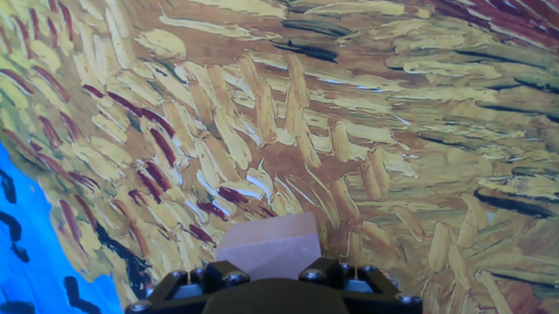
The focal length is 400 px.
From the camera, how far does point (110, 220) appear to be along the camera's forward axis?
326mm

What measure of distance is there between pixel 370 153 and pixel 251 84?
10.9cm

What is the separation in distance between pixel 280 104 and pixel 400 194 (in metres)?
0.118

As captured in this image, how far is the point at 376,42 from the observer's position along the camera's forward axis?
0.313m

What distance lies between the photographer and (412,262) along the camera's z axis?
0.321 m

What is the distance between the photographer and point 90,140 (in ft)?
1.059

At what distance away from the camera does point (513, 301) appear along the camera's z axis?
0.320 meters

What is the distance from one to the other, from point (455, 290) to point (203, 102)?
0.817 ft

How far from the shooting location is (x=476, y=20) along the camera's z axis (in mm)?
311

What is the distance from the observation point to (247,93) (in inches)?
12.50

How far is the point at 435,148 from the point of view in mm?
316

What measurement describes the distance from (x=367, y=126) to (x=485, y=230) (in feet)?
0.406

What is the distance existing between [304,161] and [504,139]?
156mm

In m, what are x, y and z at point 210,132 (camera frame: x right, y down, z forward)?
(-0.055, -0.019, 0.320)

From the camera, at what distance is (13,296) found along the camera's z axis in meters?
0.330

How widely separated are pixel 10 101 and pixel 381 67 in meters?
0.294

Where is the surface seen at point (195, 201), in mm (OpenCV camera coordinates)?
(-67, 35, 322)

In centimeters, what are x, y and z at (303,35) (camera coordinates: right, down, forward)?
(1.8, -9.5, 31.3)
